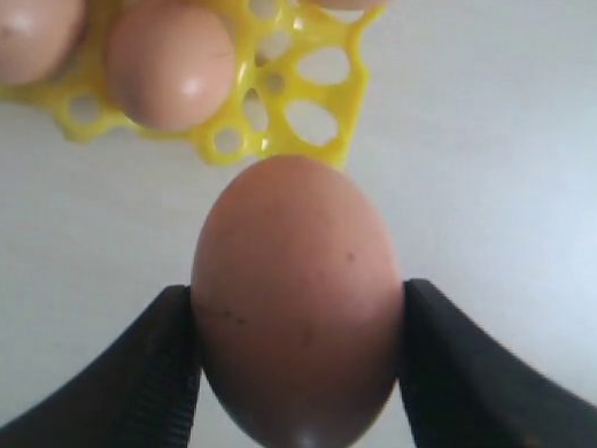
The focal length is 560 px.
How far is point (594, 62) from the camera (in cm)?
28.9
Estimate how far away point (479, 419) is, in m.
0.074
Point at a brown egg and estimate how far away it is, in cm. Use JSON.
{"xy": [296, 287], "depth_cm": 9.9}
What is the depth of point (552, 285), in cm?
30.0
